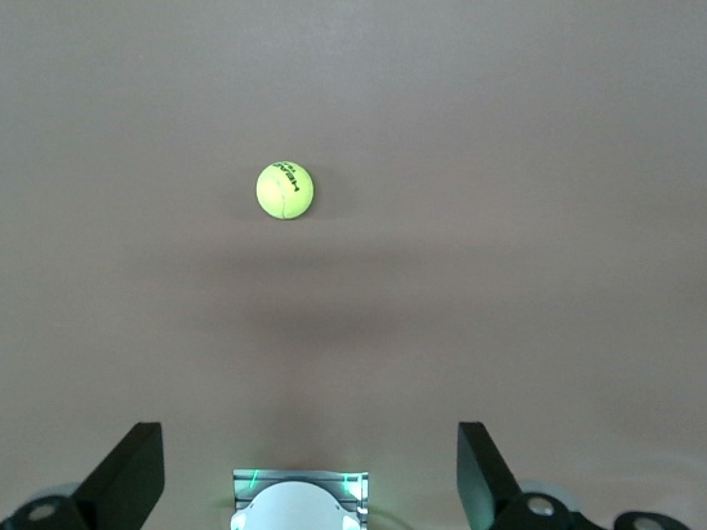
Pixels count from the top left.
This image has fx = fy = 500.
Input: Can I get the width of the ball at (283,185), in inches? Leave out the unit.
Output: 2.5
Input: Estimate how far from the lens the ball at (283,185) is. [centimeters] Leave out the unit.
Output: 56.2
